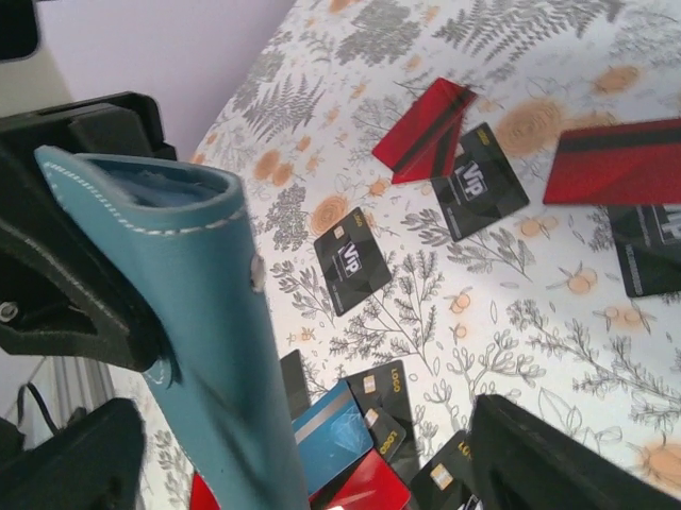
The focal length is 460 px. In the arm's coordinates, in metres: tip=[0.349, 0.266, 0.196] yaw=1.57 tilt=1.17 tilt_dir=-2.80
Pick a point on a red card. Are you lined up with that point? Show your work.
Red card: at (662, 162)
Spot straight below the gripper: (311, 421)
Error right in the picture ≈ 0.096 m
Error up in the picture ≈ 0.157 m
Picture right, in the arm's axes = (cos(yaw), sin(yaw)) = (cos(1.57), sin(1.57)) = (0.001, 1.000)
Picture up, in the arm's axes = (-sin(yaw), cos(yaw)) = (-1.000, 0.001)
Move = error right × picture right + error up × picture up = 0.096 × (0.001, 1.000) + 0.157 × (-1.000, 0.001) = (-0.157, 0.096) m
Target = tip + move = (0.349, 0.266) + (-0.157, 0.096) = (0.192, 0.362) m
Length of the move = √((-0.157)² + 0.096²) = 0.184 m
Lined up (within 0.02 m)? 0.184 ≥ 0.02, so no
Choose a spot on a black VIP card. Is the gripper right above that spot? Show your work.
Black VIP card: at (351, 260)
Spot straight below the gripper: (311, 421)
Error right in the picture ≈ -0.108 m (measured parallel to the ground, though from here the point appears right of the landing spot)
Error up in the picture ≈ 0.184 m
Picture right, in the arm's axes = (cos(yaw), sin(yaw)) = (cos(1.57), sin(1.57)) = (0.001, 1.000)
Picture up, in the arm's axes = (-sin(yaw), cos(yaw)) = (-1.000, 0.001)
Move = error right × picture right + error up × picture up = -0.108 × (0.001, 1.000) + 0.184 × (-1.000, 0.001) = (-0.184, -0.108) m
Target = tip + move = (0.349, 0.266) + (-0.184, -0.108) = (0.165, 0.158) m
Length of the move = √((-0.184)² + (-0.108)²) = 0.213 m
Lined up (within 0.02 m)? 0.213 ≥ 0.02, so no
